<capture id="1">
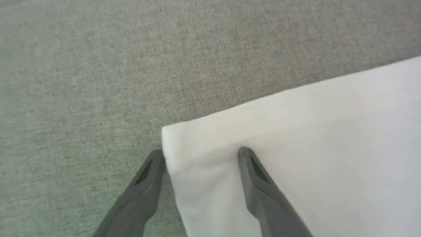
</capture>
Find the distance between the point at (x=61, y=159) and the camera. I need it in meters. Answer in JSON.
{"estimate_m": 0.101}
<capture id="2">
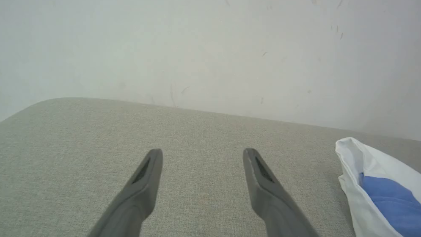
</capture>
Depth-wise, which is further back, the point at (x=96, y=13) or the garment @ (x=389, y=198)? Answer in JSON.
{"estimate": "point at (x=96, y=13)"}
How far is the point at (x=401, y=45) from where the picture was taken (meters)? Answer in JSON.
{"estimate_m": 0.552}
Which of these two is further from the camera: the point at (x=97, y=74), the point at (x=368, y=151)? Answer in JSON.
{"estimate": "point at (x=97, y=74)"}
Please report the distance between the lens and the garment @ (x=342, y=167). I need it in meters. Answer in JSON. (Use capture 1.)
{"estimate_m": 0.107}
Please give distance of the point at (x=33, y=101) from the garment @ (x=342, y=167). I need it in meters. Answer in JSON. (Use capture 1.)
{"estimate_m": 0.167}
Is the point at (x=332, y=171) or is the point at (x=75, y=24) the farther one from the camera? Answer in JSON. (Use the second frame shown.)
{"estimate": "point at (x=75, y=24)"}
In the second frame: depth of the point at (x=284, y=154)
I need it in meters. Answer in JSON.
{"estimate_m": 0.356}
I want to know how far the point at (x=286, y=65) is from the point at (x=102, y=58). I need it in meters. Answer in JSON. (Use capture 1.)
{"estimate_m": 0.099}
